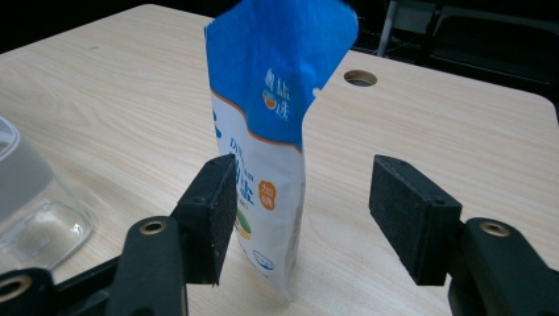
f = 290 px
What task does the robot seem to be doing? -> Picking up or placing a packet
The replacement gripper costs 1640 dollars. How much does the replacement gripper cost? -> The replacement gripper costs 1640 dollars.
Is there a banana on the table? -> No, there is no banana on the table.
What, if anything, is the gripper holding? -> Nothing clearly held; its jaws are open
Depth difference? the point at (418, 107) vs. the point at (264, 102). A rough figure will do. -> About 27 centimetres
